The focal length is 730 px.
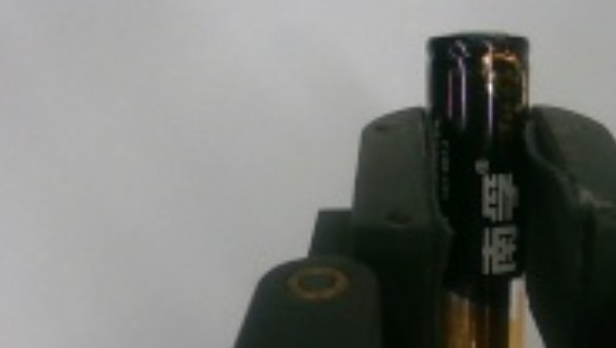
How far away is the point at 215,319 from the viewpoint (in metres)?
0.183

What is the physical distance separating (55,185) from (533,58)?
12.7 cm

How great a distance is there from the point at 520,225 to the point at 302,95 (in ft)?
0.316

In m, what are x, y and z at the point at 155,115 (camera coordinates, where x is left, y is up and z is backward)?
(0.038, 0.015, -0.195)

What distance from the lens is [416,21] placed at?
0.176 m

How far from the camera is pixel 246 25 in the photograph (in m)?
0.190

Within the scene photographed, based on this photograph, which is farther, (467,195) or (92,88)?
(92,88)

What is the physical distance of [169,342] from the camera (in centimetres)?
18.6

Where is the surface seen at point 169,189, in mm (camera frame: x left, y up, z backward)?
(34, -4, -191)

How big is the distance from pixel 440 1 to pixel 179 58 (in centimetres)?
6.9

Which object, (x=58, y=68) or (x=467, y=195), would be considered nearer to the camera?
(x=467, y=195)

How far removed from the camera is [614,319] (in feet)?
0.245

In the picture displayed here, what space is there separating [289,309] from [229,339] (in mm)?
117

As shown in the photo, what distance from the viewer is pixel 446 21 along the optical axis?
17.4cm

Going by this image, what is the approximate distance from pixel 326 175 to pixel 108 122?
61 mm

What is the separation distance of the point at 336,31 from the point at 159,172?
57 mm

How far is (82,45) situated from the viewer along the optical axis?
0.205 meters

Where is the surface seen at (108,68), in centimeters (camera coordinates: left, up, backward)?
(5.1, 2.8, -20.1)

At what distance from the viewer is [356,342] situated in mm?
63

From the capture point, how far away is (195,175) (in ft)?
0.622
